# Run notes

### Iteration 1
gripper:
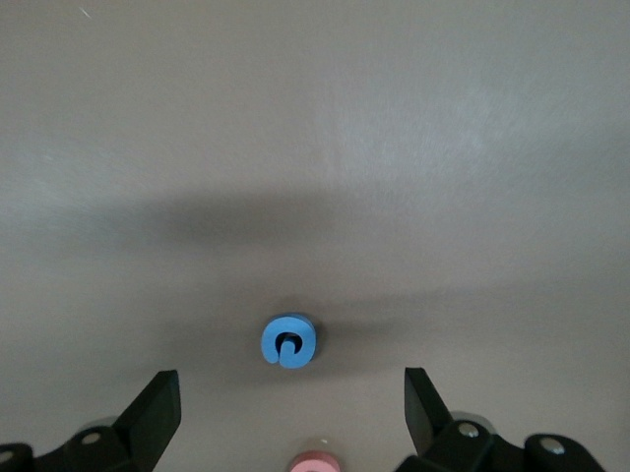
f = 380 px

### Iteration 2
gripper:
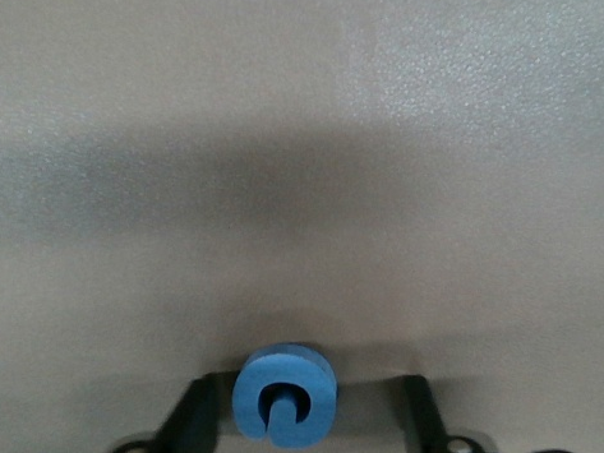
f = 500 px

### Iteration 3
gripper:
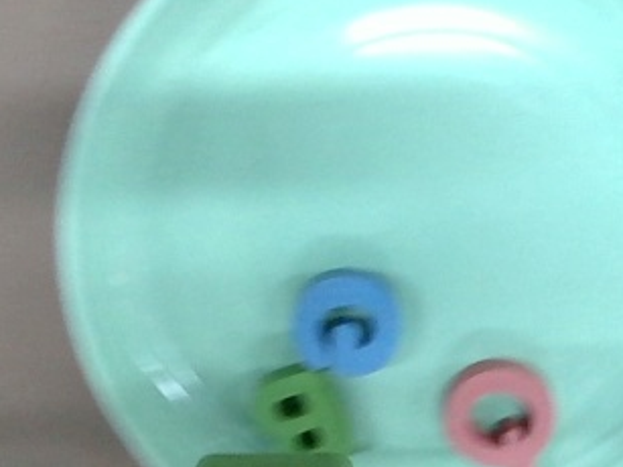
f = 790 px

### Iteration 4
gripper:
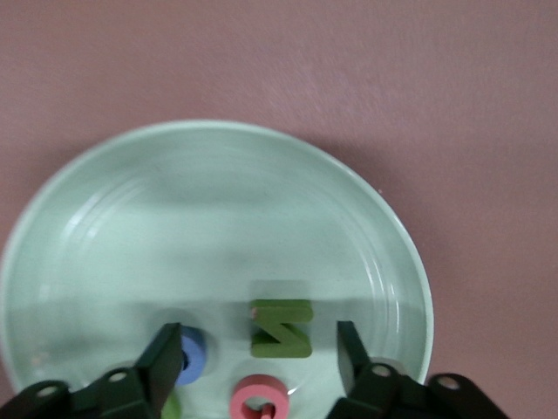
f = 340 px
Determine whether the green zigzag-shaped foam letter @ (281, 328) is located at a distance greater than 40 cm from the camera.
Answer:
no
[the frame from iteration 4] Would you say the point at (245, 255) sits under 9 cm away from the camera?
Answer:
no
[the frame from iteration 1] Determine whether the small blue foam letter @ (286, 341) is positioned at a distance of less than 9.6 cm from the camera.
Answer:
no
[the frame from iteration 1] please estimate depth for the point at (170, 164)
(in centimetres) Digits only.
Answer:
21
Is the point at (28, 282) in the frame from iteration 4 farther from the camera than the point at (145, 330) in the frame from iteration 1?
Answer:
no
